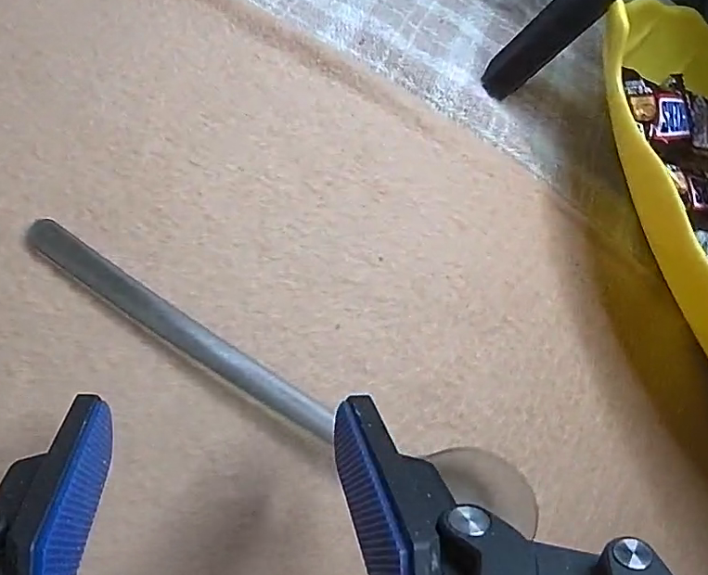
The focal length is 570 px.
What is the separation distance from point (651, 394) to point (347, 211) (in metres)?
0.138

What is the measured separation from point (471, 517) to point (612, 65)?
6.60 inches

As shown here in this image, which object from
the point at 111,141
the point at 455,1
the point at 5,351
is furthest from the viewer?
the point at 455,1

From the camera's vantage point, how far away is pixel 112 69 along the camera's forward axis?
0.167 metres

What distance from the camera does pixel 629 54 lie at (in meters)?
0.220

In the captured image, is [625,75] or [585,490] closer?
[585,490]

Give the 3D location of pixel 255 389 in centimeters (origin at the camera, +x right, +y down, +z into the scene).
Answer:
(-2.5, 2.7, 14.8)

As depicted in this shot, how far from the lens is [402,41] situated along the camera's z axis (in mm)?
217

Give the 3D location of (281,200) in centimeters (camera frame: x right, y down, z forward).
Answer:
(-2.2, -2.6, 17.1)

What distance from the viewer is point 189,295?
0.495 ft

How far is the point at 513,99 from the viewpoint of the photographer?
22.7 centimetres

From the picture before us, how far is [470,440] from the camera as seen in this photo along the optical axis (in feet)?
0.544

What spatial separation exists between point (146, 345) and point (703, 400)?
0.221 meters

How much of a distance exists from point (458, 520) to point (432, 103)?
165 mm

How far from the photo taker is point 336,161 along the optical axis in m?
0.182

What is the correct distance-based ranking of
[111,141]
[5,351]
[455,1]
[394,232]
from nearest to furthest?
1. [5,351]
2. [111,141]
3. [394,232]
4. [455,1]

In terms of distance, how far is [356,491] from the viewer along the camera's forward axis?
0.102m

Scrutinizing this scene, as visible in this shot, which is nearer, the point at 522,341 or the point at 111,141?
the point at 111,141

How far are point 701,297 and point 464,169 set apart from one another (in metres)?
0.096

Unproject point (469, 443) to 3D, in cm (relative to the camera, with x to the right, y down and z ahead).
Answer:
(3.6, 4.6, 16.5)

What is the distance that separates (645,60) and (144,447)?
0.853 ft

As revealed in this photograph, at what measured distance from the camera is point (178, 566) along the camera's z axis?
4.97 inches

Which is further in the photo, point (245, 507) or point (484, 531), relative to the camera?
point (245, 507)
